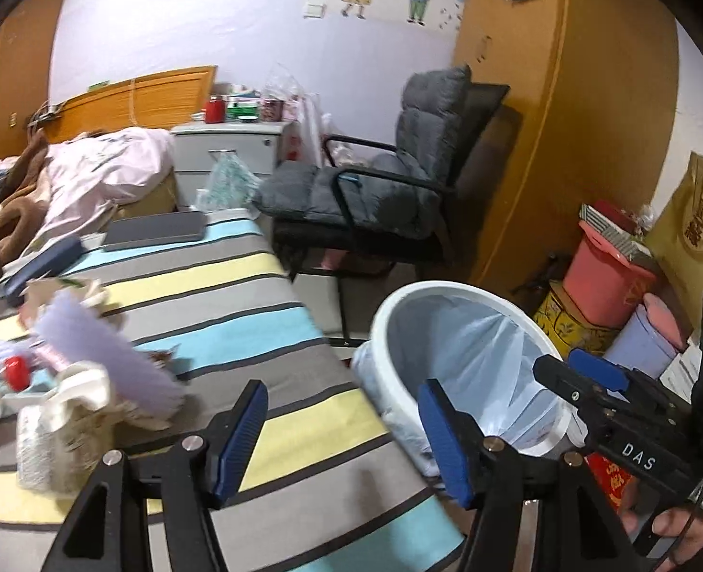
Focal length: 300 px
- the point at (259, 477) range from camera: 14.9 cm
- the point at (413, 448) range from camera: 20.6 cm
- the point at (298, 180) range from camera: 73.8 cm
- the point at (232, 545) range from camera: 10.8 cm
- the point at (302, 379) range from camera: 21.8 cm
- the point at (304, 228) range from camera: 65.6 cm
